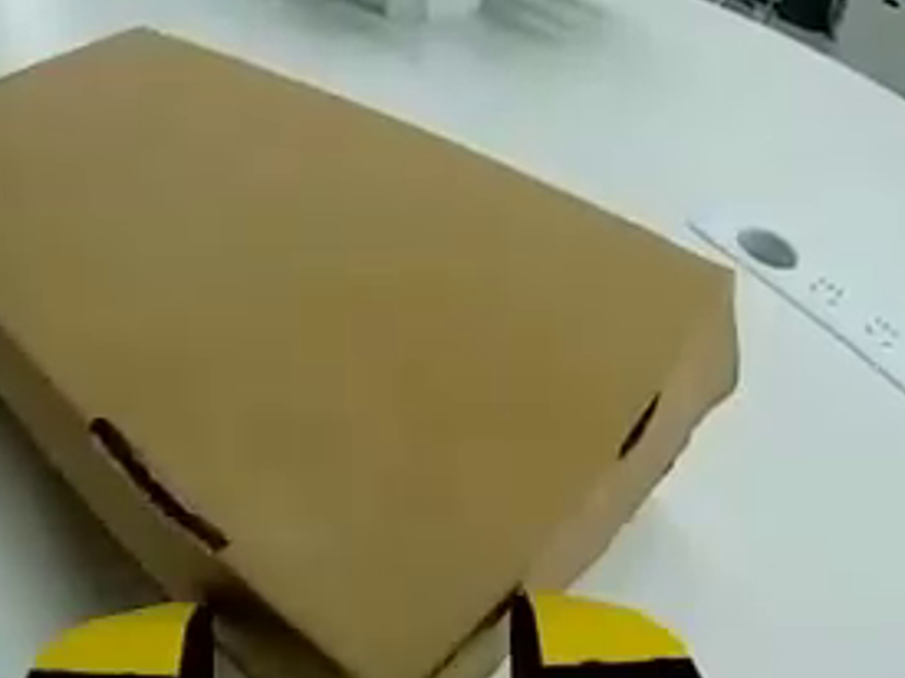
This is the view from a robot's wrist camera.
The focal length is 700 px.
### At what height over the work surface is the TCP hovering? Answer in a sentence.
The drop is 3 inches.

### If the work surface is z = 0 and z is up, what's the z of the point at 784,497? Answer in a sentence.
It's 0 inches up.

